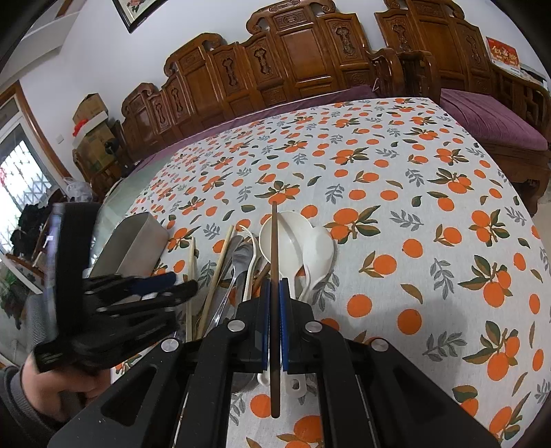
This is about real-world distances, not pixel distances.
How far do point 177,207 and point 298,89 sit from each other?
39.69 inches

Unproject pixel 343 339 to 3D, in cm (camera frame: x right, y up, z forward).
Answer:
(2.6, -4.0, 7.0)

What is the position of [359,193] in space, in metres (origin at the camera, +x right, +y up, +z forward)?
(0.102, 0.047, 0.237)

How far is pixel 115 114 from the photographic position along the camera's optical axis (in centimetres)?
145.1

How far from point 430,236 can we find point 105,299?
31.8 centimetres

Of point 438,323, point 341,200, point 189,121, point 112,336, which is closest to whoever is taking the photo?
point 112,336

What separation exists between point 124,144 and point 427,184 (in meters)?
2.318

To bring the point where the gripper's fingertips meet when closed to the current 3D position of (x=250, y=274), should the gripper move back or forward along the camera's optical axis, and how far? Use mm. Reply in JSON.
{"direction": "forward", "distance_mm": 78}

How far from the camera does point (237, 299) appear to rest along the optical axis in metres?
0.203

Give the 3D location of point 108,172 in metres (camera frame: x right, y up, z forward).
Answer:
(-1.513, 0.546, 1.446)

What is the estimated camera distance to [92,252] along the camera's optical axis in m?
0.481

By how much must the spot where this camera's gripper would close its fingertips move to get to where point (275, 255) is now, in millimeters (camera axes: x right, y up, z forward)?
(0, 21, 13)

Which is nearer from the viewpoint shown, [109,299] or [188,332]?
[109,299]

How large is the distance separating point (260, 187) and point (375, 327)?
25.1 cm

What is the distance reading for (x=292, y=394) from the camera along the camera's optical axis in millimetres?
126

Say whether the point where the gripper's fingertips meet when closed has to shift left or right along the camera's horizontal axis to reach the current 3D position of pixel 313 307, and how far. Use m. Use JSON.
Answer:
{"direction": "right", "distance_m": 0.033}

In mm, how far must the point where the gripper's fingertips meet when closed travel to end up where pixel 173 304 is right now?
94

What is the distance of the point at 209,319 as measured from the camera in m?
0.198

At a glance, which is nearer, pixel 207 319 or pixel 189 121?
pixel 207 319

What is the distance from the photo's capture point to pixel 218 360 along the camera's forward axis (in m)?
0.059

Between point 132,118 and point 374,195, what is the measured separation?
2.104 metres

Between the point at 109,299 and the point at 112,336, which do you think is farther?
the point at 109,299

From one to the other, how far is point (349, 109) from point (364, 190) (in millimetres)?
317

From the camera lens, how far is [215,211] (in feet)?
1.048

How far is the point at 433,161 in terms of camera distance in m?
0.226

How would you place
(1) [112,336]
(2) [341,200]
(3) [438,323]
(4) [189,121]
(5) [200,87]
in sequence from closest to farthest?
1. (1) [112,336]
2. (3) [438,323]
3. (2) [341,200]
4. (5) [200,87]
5. (4) [189,121]

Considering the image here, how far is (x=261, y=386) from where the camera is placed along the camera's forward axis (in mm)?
138
